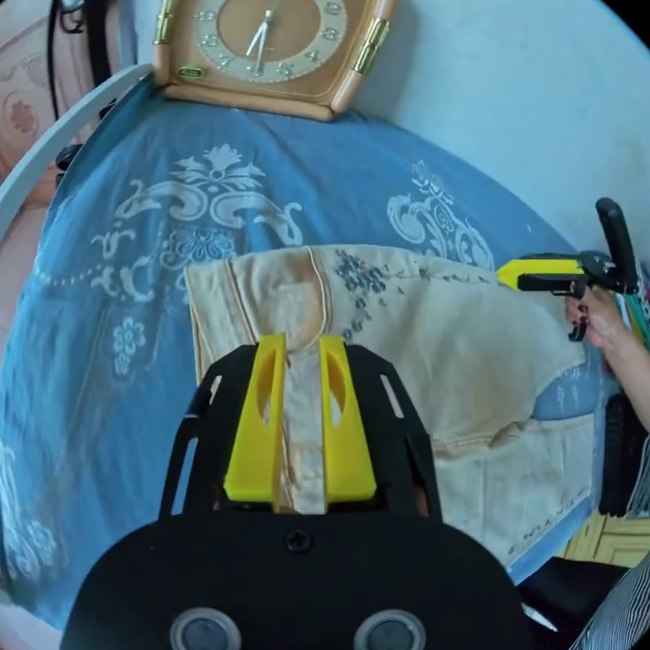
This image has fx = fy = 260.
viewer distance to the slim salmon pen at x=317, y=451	Not in frame.
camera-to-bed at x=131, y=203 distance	31.0 cm.
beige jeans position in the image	x=441, y=357
